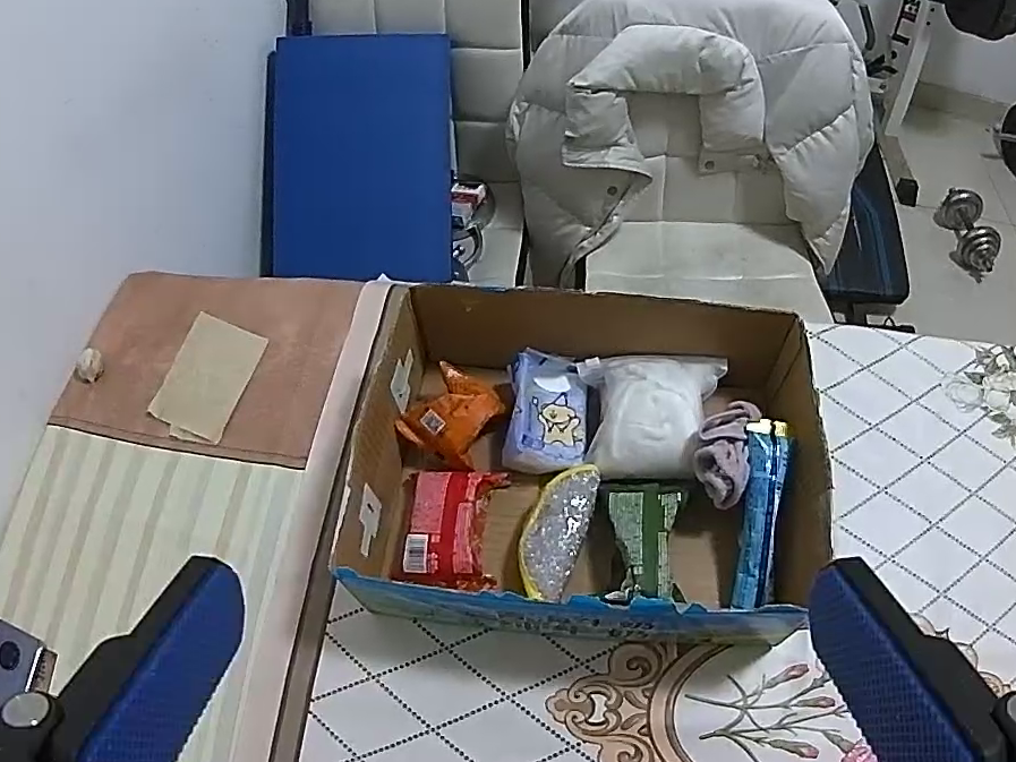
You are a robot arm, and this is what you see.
1. Dragging the mouse pointer from the phone to the red packet near [444, 525] in this image, which way would it move, left or right?
Options: left | right
right
2. Sweeping your eyes right to left across the picture, which one do you see second, the silver pouch or the phone?
Options: the phone | the silver pouch
the phone
3. Suppose wrapping paper unrolled sideways across the frame reached the blue packet near [758, 520] first and the silver pouch second. Which edge, right or left, did it start at?
Options: left | right
right
4. After turning the picture upside down, would the phone end up nearer the bottom edge than the orange packet near [446, 414]?
Options: no | yes
no
